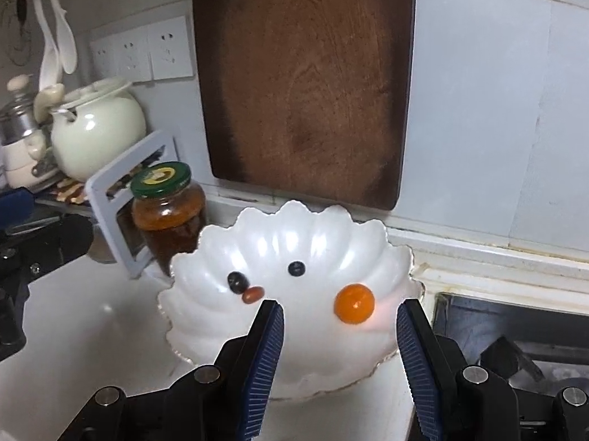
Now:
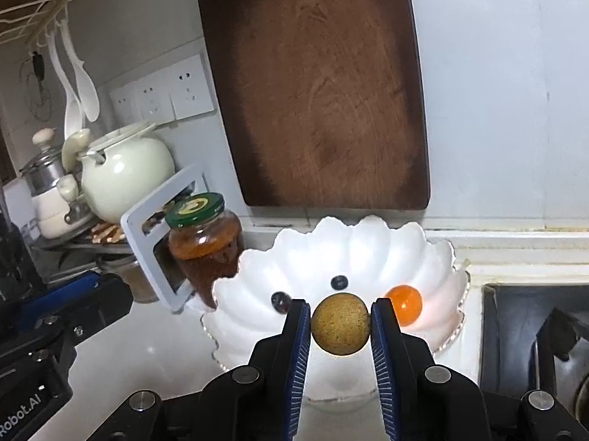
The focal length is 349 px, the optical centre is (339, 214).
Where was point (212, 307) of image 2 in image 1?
[169, 281]
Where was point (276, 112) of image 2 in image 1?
[254, 90]
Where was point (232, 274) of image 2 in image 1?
[192, 249]
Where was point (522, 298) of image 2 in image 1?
[474, 314]
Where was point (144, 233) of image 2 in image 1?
[108, 197]
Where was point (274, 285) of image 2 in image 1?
[232, 265]
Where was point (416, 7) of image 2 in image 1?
[419, 6]
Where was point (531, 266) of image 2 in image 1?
[489, 280]
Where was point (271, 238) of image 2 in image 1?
[235, 213]
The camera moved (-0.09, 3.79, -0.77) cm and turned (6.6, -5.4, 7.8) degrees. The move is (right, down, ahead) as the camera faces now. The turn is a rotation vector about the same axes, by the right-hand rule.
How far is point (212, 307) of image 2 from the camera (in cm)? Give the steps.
In image 1: (169, 281)
Lens distortion: too large to triangulate
Depth ≈ 45.8 cm
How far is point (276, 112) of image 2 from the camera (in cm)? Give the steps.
In image 1: (254, 90)
Lens distortion: too large to triangulate
Depth ≈ 41.7 cm
